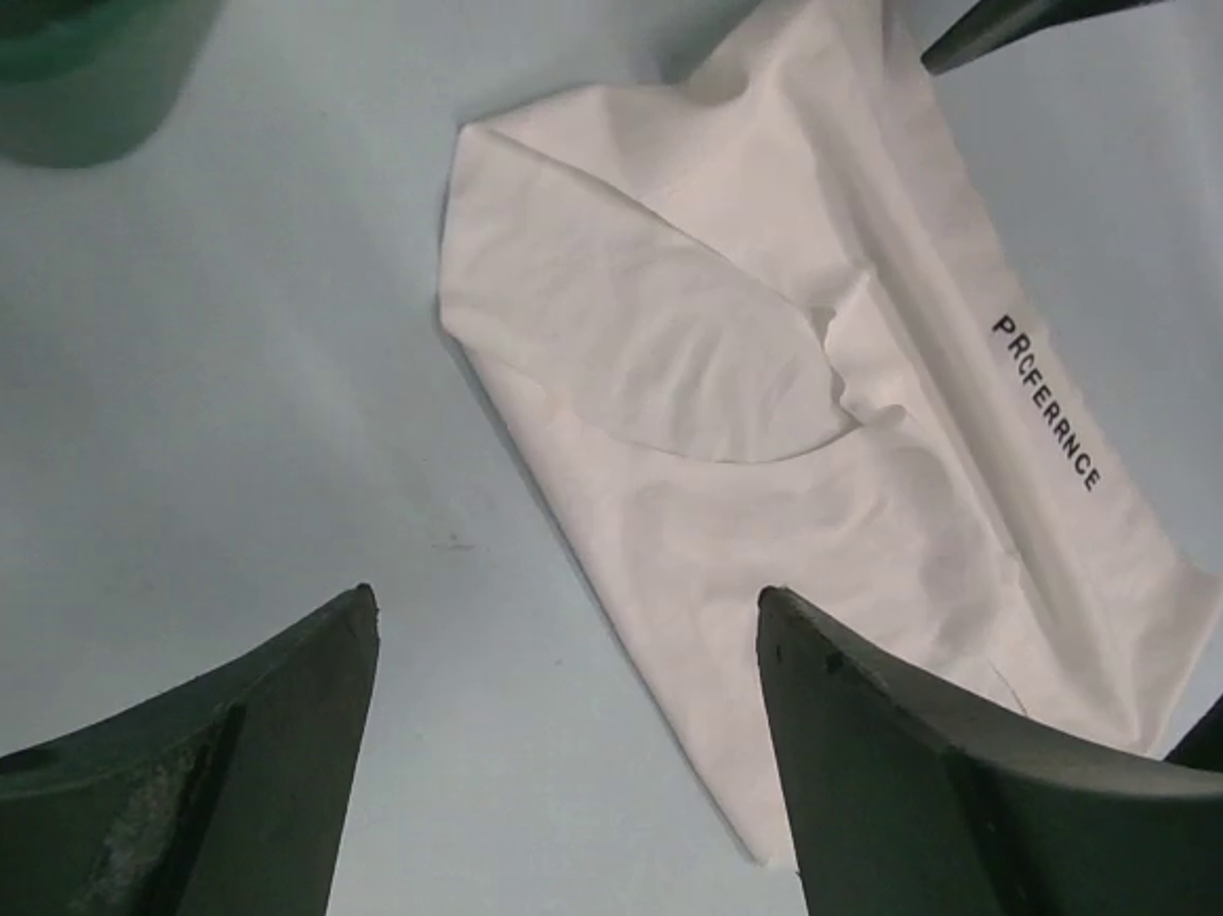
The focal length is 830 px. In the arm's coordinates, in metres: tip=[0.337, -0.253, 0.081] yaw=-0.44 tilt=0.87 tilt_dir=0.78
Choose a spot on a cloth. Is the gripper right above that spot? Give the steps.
Cloth: at (737, 306)
Where the gripper would land: (466, 562)
Offset right in the image: about 0.080 m
Offset up in the image: about 0.069 m
Image right, in the arm's axes = (cos(yaw), sin(yaw)) = (cos(-0.44), sin(-0.44)) = (0.905, -0.426)
Image up, in the arm's axes = (-sin(yaw), cos(yaw)) = (0.426, 0.905)
Move = offset right * image right + offset up * image up = 0.080 * (0.905, -0.426) + 0.069 * (0.426, 0.905) = (0.102, 0.028) m
New position = tip + move = (0.337, -0.253) + (0.102, 0.028) = (0.439, -0.225) m
Distance to move = sqrt(0.102^2 + 0.028^2) = 0.106 m
Lined up (within 0.02 m)? 0.106 >= 0.02, so no
